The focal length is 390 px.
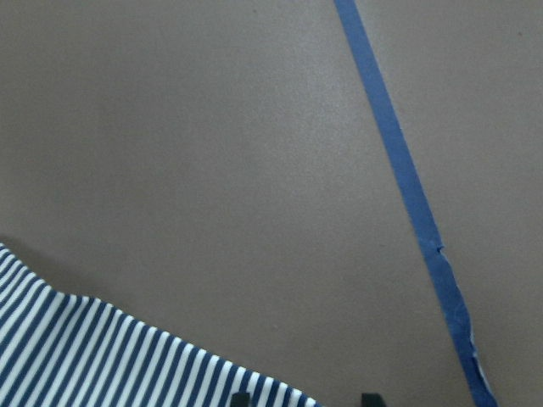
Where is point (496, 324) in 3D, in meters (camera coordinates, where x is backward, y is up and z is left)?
(-0.164, -0.051, -0.094)

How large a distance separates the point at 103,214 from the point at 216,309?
2.91 inches

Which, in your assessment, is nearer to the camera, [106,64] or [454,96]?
[454,96]

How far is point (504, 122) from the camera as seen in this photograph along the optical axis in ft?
0.607

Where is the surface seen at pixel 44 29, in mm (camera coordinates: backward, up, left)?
(-227, 101, 133)

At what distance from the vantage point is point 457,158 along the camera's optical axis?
0.600 ft

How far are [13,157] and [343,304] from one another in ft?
0.609

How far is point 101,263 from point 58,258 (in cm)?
2.3

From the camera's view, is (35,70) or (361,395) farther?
(35,70)

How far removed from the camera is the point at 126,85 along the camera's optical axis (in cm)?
21.2

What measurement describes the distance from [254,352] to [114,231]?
0.089 metres

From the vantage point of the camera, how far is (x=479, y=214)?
0.576 feet

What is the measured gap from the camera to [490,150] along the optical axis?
0.182m

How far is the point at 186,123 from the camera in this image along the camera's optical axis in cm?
20.2

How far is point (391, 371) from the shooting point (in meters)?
0.163

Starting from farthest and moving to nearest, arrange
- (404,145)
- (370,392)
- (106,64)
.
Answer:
(106,64) > (404,145) > (370,392)

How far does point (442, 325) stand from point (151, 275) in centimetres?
13.1

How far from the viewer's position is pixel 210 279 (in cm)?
18.1

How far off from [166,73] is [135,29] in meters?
0.036

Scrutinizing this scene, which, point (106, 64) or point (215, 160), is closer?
point (215, 160)

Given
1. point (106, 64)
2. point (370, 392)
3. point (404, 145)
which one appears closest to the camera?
point (370, 392)

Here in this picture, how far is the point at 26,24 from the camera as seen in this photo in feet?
0.752

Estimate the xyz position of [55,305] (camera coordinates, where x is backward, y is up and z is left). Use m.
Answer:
(-0.173, -0.046, 0.096)
